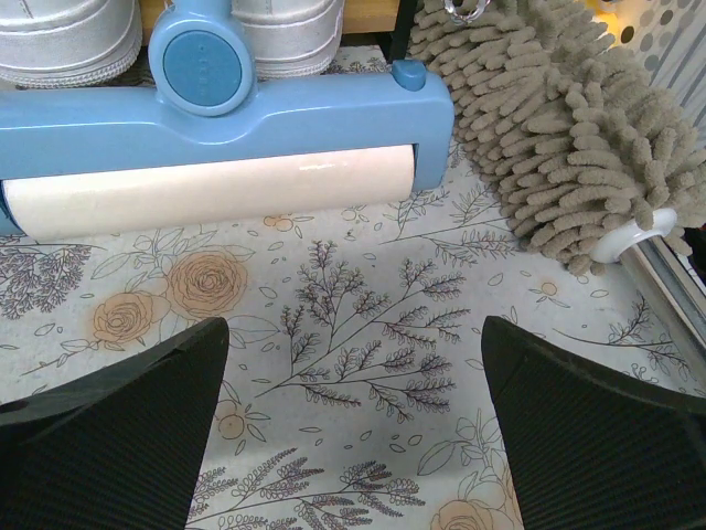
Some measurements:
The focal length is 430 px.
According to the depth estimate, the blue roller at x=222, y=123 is 182 mm from the camera.
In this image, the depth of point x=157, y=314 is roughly 192 mm.
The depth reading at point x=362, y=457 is 171 mm.
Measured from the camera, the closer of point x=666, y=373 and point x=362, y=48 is point x=666, y=373.
